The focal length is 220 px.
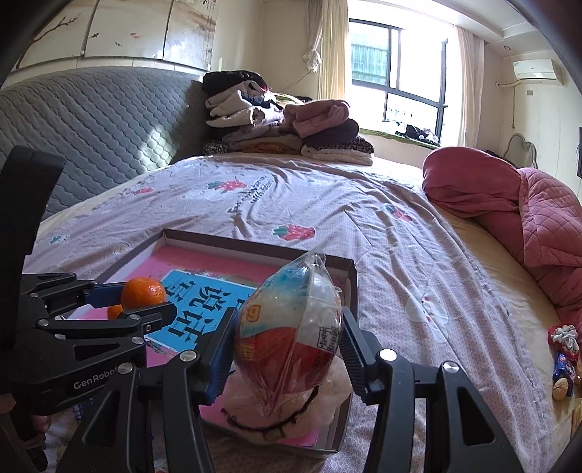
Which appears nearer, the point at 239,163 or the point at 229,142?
the point at 239,163

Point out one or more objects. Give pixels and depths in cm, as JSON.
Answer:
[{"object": "King Egg packet", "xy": [291, 327], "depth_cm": 8.7}]

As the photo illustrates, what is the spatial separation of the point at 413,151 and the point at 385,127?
0.513 m

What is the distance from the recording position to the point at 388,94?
2395 millimetres

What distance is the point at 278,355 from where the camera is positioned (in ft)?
0.276

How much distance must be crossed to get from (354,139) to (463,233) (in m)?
0.820

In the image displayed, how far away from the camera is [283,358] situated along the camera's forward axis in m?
0.084

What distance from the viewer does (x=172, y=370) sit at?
0.064 metres

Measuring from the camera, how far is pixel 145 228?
0.373m

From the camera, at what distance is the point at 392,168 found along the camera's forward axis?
1.081m

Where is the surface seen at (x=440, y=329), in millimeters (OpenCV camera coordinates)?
(177, 87, 207)

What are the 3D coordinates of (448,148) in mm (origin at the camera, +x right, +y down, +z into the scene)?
(549, -365, 559)

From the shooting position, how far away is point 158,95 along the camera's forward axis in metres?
0.764

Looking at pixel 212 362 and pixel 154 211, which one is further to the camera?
pixel 154 211

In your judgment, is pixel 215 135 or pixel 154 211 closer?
pixel 154 211

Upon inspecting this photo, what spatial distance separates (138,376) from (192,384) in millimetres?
23

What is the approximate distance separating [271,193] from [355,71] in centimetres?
323.7

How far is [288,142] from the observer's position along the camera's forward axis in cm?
112.1
